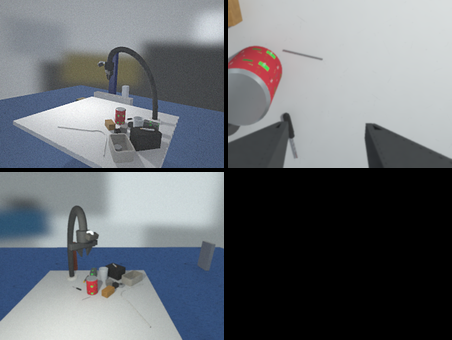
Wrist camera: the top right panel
Which one is more in the foreground, the screwdriver at (291, 130) or the can at (245, 86)? Reply in plain English.
Out of the screwdriver at (291, 130) and the can at (245, 86), closest to the camera is the can.
i need the depth for the spot at pixel (290, 112)
In centimeters, please. Reply in plain English.
The spot at pixel (290, 112) lies at roughly 44.8 cm from the camera.
From this vantage point, how far off is the spot at pixel (233, 78), in centimeters? Reply in plain English.
The distance from the camera to the spot at pixel (233, 78) is 30.5 cm.
depth of the spot at pixel (299, 47)
In centimeters, please. Reply in plain English.
The depth at the spot at pixel (299, 47) is 40.8 cm.
Estimate the camera's range to the spot at pixel (344, 61). In centimeters, please. Reply in plain English.
The spot at pixel (344, 61) lies at roughly 42.0 cm from the camera.
Distance from the screwdriver at (291, 130) to the spot at pixel (314, 75), in centimeters? Reply in plain English.
Measured in 3D, the distance from the spot at pixel (314, 75) to the screwdriver at (291, 130) is 10.0 cm.
